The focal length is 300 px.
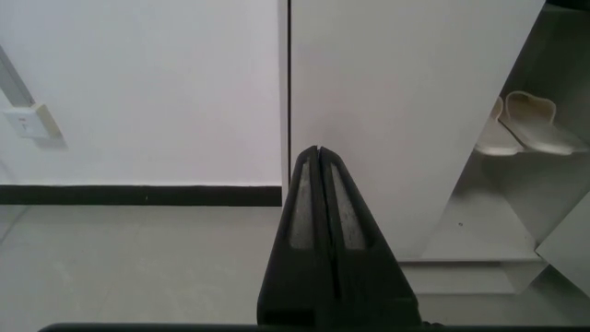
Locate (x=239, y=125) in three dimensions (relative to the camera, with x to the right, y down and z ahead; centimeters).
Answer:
(-10.6, -8.6, 58.6)

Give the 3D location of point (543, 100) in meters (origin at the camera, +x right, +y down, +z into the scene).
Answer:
(0.369, -0.103, 0.442)

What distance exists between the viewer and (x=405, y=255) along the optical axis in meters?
0.470

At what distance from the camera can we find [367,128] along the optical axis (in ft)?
1.029

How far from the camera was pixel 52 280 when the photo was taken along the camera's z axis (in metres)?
0.578

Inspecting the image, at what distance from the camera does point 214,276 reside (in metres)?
0.582

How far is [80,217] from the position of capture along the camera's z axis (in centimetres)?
68.8

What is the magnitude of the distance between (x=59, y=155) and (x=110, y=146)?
4.67 inches

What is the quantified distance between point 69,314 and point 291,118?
54.9 cm

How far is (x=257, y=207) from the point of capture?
0.708m

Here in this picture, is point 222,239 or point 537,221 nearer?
point 537,221

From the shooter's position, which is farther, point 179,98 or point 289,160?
point 179,98

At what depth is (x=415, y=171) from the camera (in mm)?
355

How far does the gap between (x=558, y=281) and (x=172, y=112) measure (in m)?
0.813

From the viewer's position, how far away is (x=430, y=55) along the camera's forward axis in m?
0.268

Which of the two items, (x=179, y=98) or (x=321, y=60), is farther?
(x=179, y=98)

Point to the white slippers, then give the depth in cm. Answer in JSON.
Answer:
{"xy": [529, 124], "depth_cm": 42.9}

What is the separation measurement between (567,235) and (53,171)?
37.77 inches
